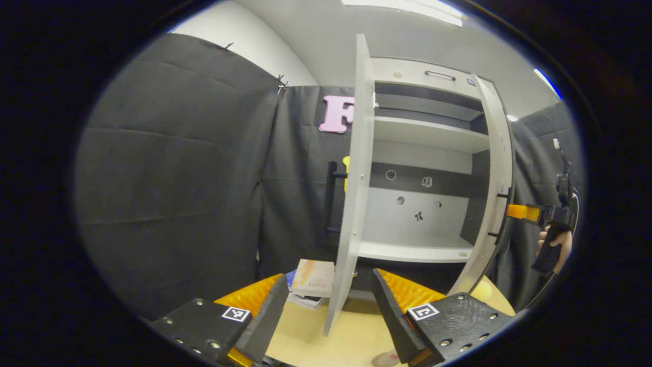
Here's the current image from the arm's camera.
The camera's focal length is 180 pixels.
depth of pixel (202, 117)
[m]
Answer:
0.625 meters
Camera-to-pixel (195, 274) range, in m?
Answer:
0.564 meters
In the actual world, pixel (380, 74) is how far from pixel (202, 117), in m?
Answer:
0.813 meters
